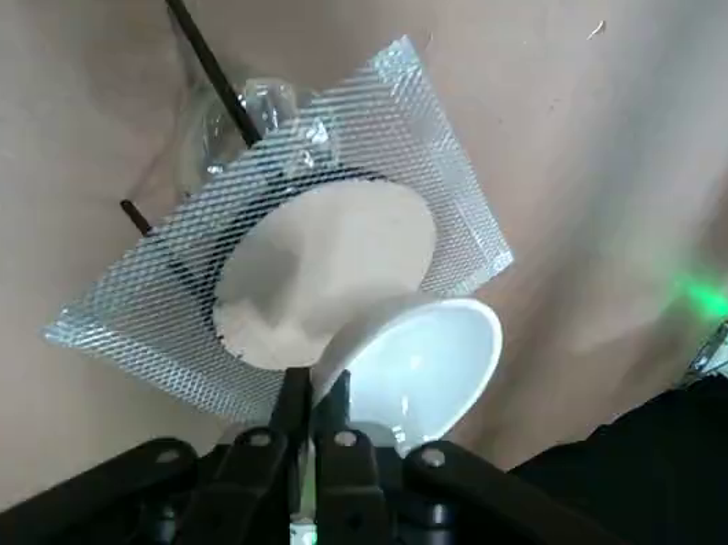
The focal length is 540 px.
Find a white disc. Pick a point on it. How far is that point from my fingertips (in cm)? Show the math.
Where the fingertips would meet: at (319, 396), depth ≈ 15.6 cm
White disc: at (316, 257), depth ≈ 17.5 cm
Ahead = object depth − fingertip depth = 17.5 − 15.6 = 1.9 cm
Right of the fingertips ≈ -0.2 cm
Down from the fingertips ≈ -3.9 cm
Distance = √(ahead² + right² + down²) = √(1.9² + (-0.2)² + (-3.9)²) = 4.3 cm
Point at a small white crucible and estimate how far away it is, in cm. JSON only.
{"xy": [425, 353], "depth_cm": 16.7}
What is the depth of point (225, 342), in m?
0.178
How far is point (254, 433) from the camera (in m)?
0.109
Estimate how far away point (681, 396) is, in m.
1.072
